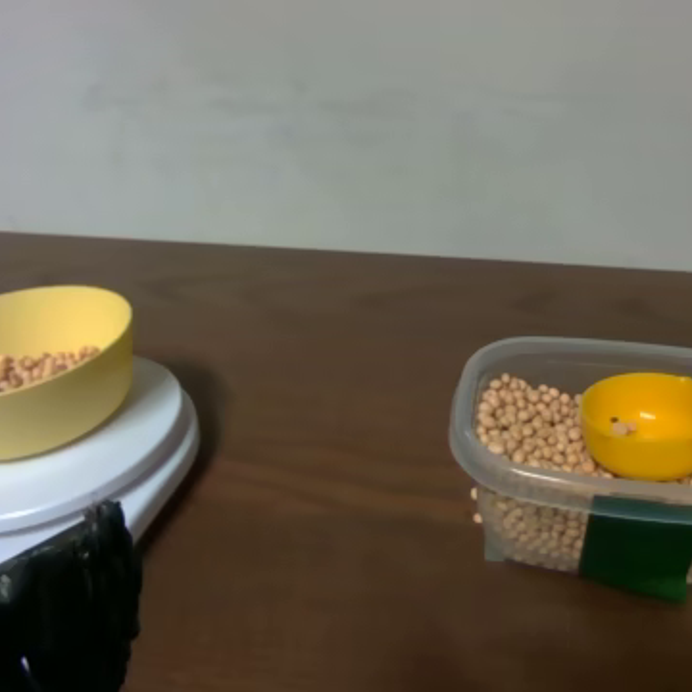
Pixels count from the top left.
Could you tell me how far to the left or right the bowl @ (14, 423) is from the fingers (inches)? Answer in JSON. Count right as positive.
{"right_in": -7.5}

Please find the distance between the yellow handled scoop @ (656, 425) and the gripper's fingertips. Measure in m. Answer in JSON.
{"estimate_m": 0.243}

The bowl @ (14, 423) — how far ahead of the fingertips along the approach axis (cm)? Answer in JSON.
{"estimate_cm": 16.6}

